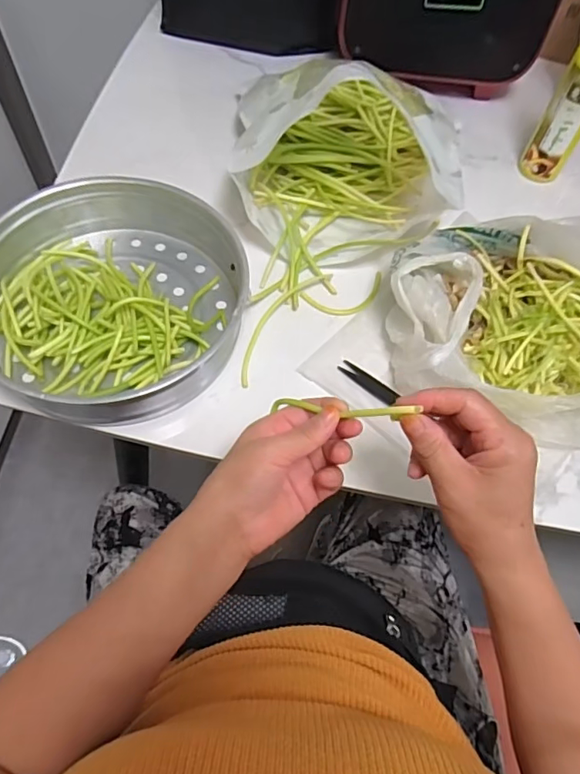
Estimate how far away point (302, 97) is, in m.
0.498
